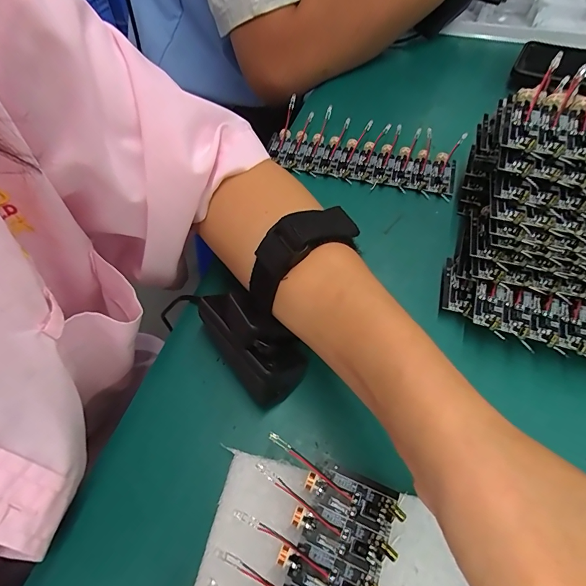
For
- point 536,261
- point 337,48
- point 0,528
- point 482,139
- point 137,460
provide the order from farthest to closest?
1. point 337,48
2. point 482,139
3. point 536,261
4. point 137,460
5. point 0,528

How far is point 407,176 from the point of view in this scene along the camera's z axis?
32.4cm

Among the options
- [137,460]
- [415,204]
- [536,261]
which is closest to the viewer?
[137,460]

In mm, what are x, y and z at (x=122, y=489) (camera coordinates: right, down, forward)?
(-86, 99, 191)

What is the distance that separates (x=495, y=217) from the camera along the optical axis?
0.723 feet

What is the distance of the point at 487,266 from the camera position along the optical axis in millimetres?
234

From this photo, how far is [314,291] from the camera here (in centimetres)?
17.0

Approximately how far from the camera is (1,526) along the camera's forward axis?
0.500 feet

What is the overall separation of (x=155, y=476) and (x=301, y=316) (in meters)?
0.113

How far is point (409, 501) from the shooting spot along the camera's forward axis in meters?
0.182

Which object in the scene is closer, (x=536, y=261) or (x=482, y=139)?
(x=536, y=261)

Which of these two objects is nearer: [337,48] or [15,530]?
[15,530]

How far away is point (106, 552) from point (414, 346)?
170 millimetres

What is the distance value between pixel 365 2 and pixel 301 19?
84 mm

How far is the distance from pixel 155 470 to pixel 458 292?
207 millimetres

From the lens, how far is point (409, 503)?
0.595 feet

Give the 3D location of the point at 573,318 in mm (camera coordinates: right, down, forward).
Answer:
(167, 15, 227)

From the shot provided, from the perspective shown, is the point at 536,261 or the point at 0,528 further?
the point at 536,261

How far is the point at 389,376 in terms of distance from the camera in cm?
13.5

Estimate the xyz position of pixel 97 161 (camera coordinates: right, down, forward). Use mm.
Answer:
(-92, -62, 179)

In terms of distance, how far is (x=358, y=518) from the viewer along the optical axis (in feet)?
0.572

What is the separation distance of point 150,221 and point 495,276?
0.205m

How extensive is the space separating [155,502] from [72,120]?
184 millimetres
